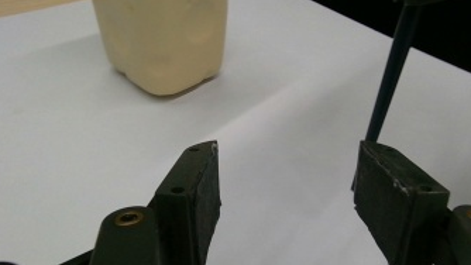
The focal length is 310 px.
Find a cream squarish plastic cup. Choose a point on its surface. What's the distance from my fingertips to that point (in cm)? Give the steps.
Where the fingertips would meet: at (282, 153), depth: about 10.8 cm
Cream squarish plastic cup: at (162, 31), depth: about 21.3 cm
Forward = object depth - fingertip depth = 21.3 - 10.8 = 10.5 cm
Right of the fingertips: about -7.9 cm
Down from the fingertips: about -9.0 cm
Total distance = sqrt(forward^2 + right^2 + down^2) = sqrt(10.5^2 + (-7.9)^2 + (-9.0)^2) = 15.9 cm
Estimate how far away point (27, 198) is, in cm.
18.3
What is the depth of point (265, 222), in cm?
20.2
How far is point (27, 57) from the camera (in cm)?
27.0
